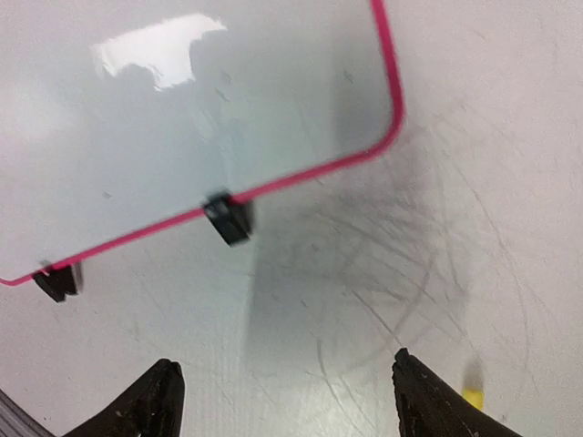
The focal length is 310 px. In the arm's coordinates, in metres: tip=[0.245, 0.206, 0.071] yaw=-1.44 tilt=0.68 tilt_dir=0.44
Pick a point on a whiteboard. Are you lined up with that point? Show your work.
Whiteboard: at (144, 108)
Spot straight below the gripper: (322, 332)
Error right in the image ≈ -0.068 m
Error up in the image ≈ 0.107 m
Image right, in the arm's axes = (cos(yaw), sin(yaw)) = (cos(-1.44), sin(-1.44)) = (0.130, -0.991)
Image up, in the arm's axes = (-sin(yaw), cos(yaw)) = (0.991, 0.130)
Move = error right · image right + error up · image up = -0.068 · (0.130, -0.991) + 0.107 · (0.991, 0.130) = (0.097, 0.081) m
New position = tip + move = (0.245, 0.206) + (0.097, 0.081) = (0.342, 0.287) m
Length of the move = √(0.097² + 0.081²) = 0.126 m
Lined up (within 0.02 m)? 0.126 ≥ 0.02, so no
